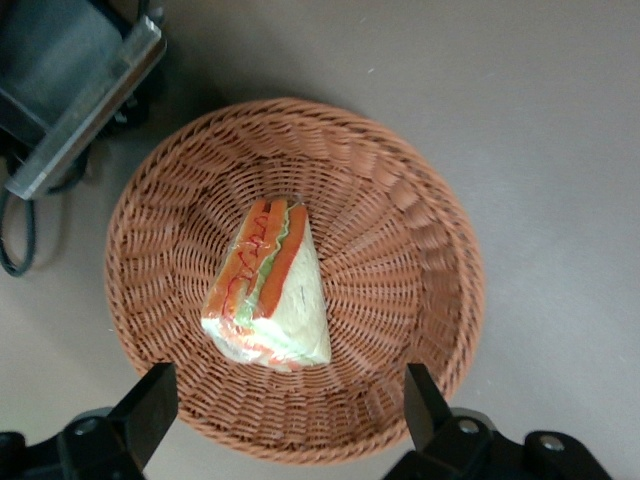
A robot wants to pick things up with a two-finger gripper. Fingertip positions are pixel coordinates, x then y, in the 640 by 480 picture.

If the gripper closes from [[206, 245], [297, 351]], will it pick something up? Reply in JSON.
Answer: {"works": false, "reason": "slips"}

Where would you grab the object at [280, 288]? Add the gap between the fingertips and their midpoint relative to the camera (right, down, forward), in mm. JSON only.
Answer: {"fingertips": [[202, 337], [327, 330]], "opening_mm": 85, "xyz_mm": [-38, 57, 250]}

